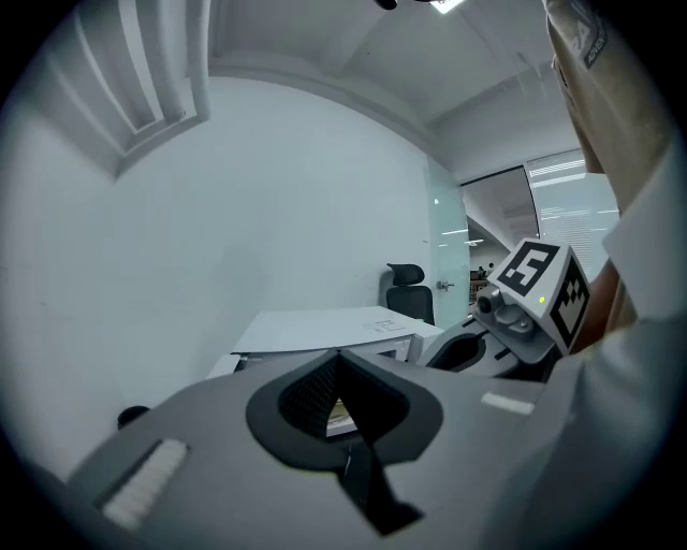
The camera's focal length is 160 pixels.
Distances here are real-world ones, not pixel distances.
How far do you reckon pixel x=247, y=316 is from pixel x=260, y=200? Approximately 610 millimetres
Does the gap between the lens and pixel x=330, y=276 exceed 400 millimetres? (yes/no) Yes
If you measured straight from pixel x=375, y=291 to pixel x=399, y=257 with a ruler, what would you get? Approximately 355 millimetres
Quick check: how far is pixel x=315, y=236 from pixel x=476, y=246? Approximately 4634 millimetres
